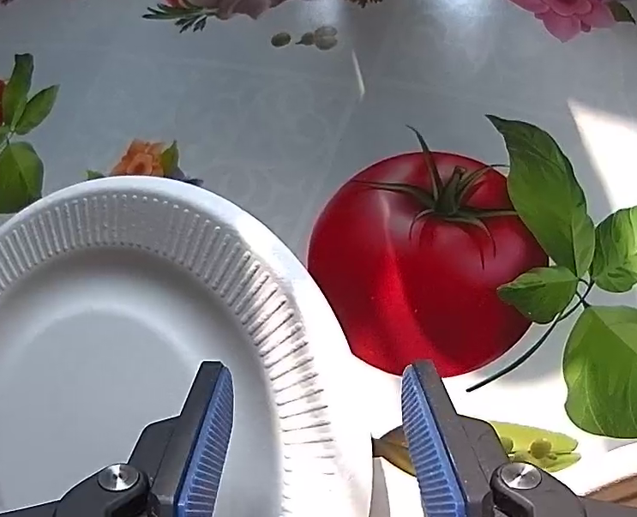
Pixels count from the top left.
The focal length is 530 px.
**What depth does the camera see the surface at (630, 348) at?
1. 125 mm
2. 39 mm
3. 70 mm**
1.

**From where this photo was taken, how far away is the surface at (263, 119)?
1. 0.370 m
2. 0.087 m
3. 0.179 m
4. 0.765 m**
3.

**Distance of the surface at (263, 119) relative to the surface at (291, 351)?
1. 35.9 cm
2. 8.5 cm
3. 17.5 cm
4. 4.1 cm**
2.

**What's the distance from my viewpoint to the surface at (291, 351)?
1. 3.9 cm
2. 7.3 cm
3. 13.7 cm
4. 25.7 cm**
3.

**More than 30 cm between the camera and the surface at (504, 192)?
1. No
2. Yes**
1.

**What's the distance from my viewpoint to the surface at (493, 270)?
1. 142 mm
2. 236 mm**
1.

